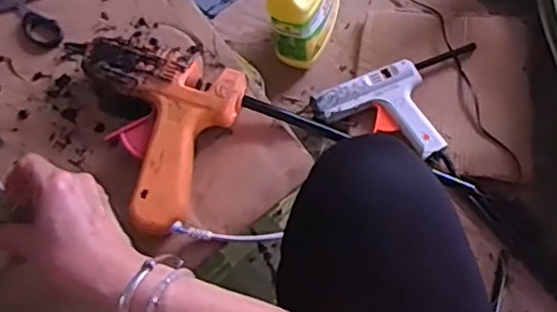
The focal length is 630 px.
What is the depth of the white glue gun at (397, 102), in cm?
93.8
